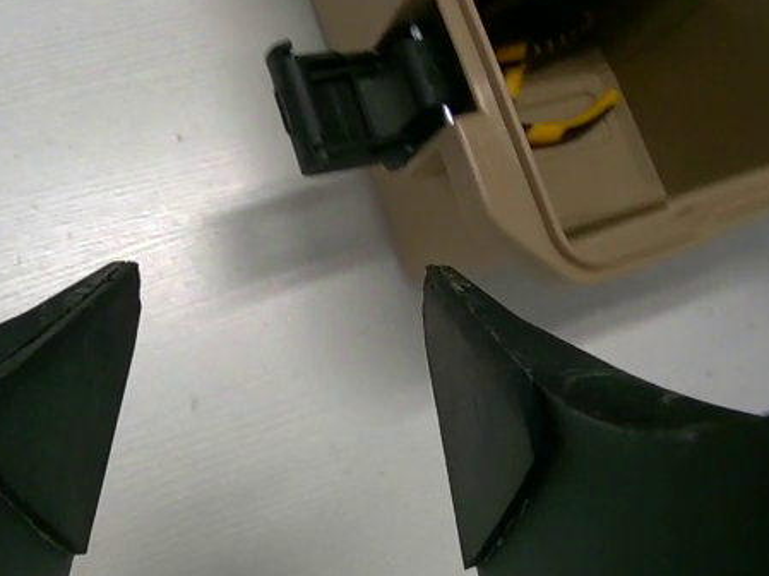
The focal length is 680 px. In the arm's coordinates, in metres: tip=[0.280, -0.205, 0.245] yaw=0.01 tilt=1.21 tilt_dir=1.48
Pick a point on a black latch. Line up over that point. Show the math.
Black latch: at (358, 103)
Spot straight below the gripper: (185, 361)
Offset right in the image ≈ 0.054 m
Offset up in the image ≈ 0.095 m
Image right, in the arm's axes = (cos(yaw), sin(yaw)) = (cos(0.01), sin(0.01)) = (1.000, 0.010)
Image up, in the arm's axes = (-sin(yaw), cos(yaw)) = (-0.010, 1.000)
Move = offset right × image right + offset up × image up = 0.054 × (1.000, 0.010) + 0.095 × (-0.010, 1.000) = (0.053, 0.096) m
Target = tip + move = (0.280, -0.205) + (0.053, 0.096) = (0.333, -0.109) m
Distance to move = √(0.053² + 0.096²) = 0.110 m
Lined up already (within 0.02 m)? 0.110 ≥ 0.02, so no
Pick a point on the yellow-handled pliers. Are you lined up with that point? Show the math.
Yellow-handled pliers: at (550, 131)
Spot straight below the gripper: (185, 361)
Offset right in the image ≈ 0.223 m
Offset up in the image ≈ 0.149 m
Image right, in the arm's axes = (cos(yaw), sin(yaw)) = (cos(0.01), sin(0.01)) = (1.000, 0.010)
Image up, in the arm's axes = (-sin(yaw), cos(yaw)) = (-0.010, 1.000)
Move = offset right × image right + offset up × image up = 0.223 × (1.000, 0.010) + 0.149 × (-0.010, 1.000) = (0.222, 0.151) m
Target = tip + move = (0.280, -0.205) + (0.222, 0.151) = (0.502, -0.054) m
Distance to move = √(0.222² + 0.151²) = 0.268 m
Lined up (within 0.02 m)? 0.268 ≥ 0.02, so no
